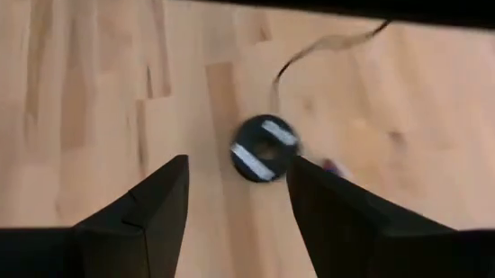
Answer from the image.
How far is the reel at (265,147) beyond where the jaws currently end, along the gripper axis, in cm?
19.1
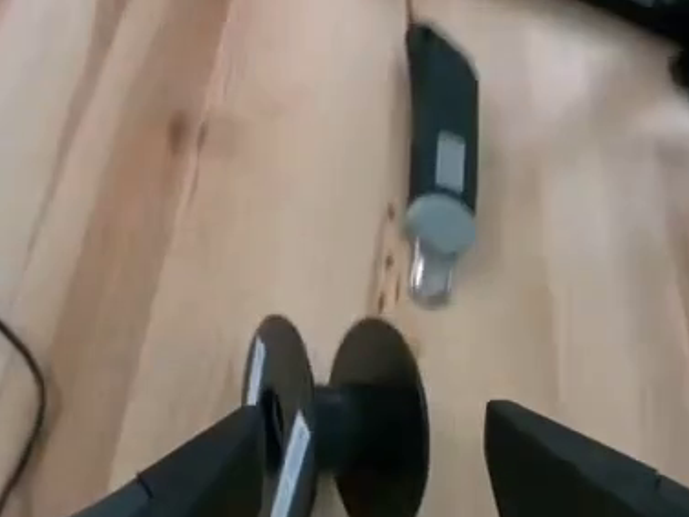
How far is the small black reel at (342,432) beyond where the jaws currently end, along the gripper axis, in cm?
5.3
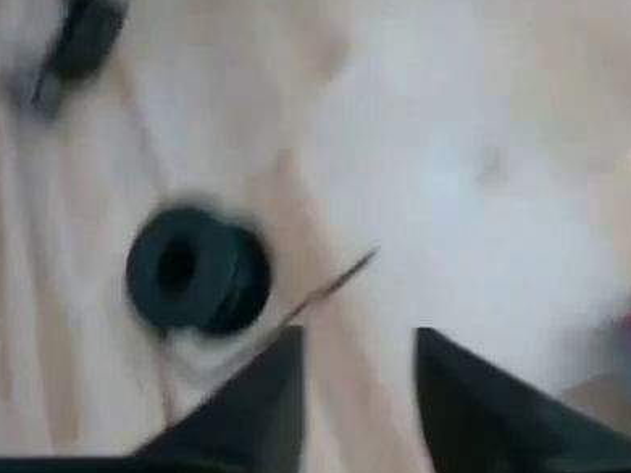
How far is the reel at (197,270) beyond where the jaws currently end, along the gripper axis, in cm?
12.7
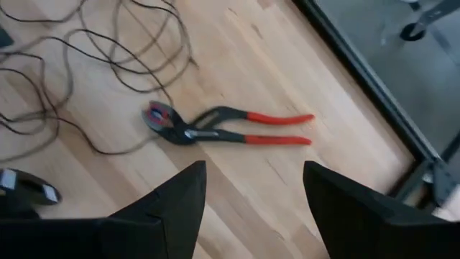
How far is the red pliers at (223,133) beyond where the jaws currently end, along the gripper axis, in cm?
20.9
